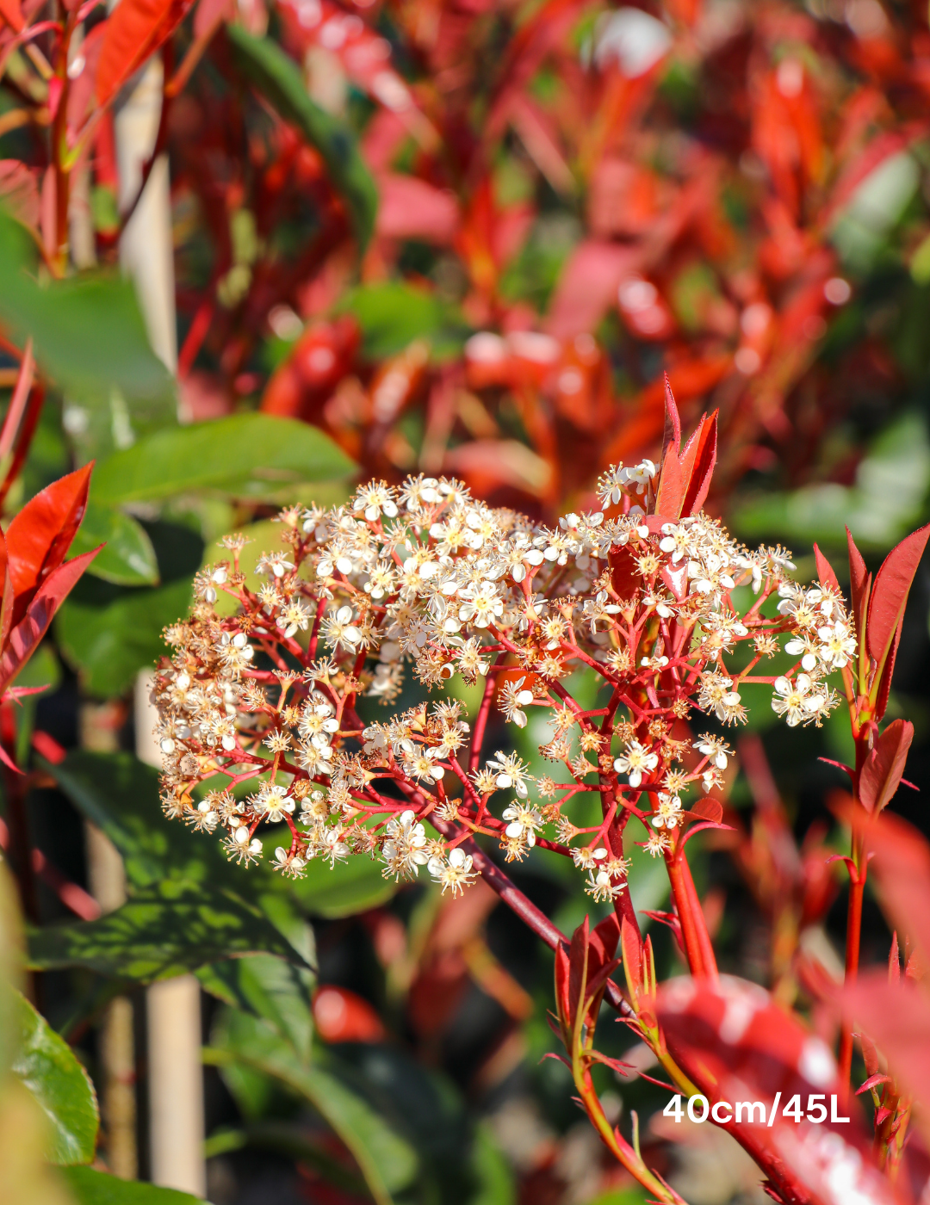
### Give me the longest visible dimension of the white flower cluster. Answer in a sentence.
The span of the white flower cluster along its longest direction is 117 millimeters.

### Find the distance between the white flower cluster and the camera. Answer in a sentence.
Measured from the camera, the white flower cluster is 254 millimeters away.

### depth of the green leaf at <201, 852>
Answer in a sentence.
The green leaf at <201, 852> lies at roughly 298 millimeters from the camera.

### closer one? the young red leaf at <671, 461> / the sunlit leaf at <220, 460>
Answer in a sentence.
Looking at the young red leaf at <671, 461> and the sunlit leaf at <220, 460>, the camera sits closer to the young red leaf.

